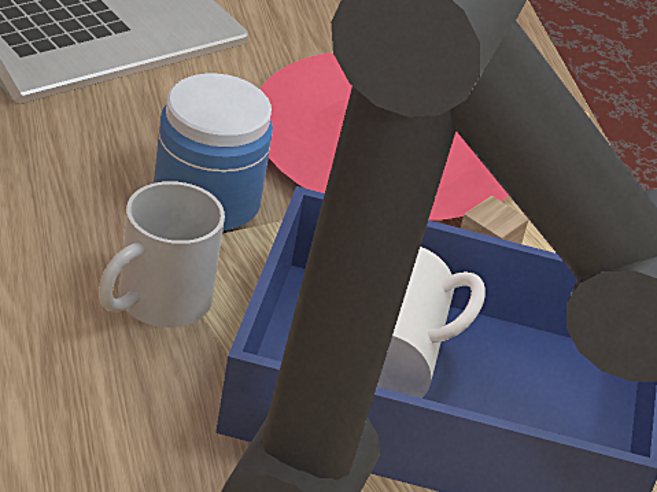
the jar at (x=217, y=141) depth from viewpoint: 1.28 meters.
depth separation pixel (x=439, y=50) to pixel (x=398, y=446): 0.38 meters.
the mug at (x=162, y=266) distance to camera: 1.21 meters.
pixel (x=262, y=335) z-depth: 1.24 meters.
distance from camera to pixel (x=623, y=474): 1.12 meters.
